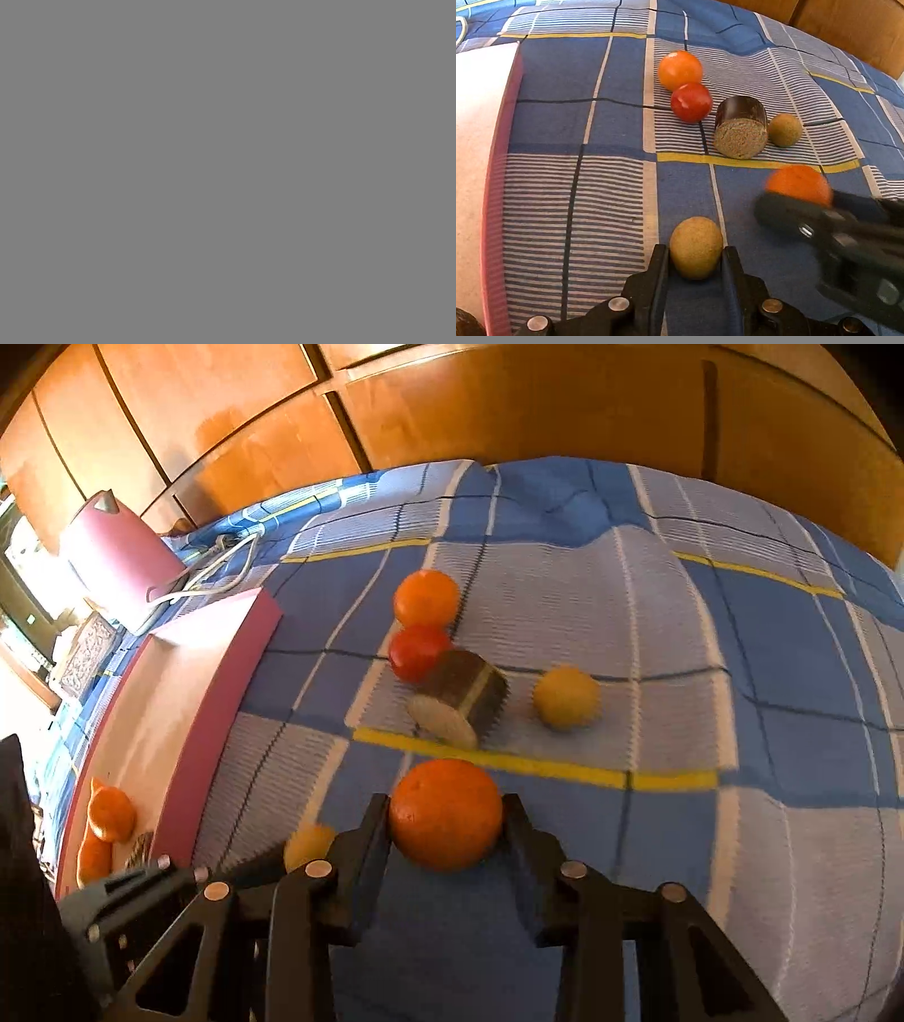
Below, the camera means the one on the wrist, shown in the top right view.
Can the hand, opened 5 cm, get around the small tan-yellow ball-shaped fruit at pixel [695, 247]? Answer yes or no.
Yes.
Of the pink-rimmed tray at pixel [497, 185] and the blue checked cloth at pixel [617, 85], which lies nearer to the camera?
The pink-rimmed tray.
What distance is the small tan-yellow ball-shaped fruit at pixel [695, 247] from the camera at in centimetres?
11.1 cm.
